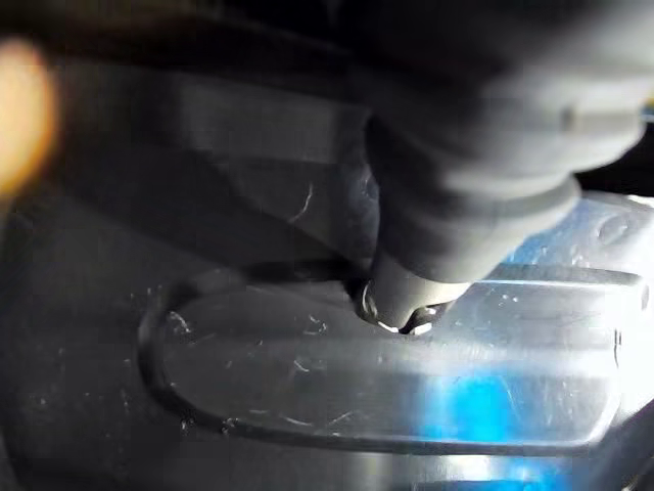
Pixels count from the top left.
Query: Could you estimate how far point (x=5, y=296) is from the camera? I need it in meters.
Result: About 0.135 m.
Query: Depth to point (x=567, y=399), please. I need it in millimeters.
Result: About 156 mm.
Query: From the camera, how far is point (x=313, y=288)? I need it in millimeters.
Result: About 127 mm.
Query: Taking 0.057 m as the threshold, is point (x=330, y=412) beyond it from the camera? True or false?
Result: True.
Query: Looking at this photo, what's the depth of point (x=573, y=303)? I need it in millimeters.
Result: About 148 mm.
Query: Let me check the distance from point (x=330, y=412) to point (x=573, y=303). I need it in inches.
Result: About 5.0 in.
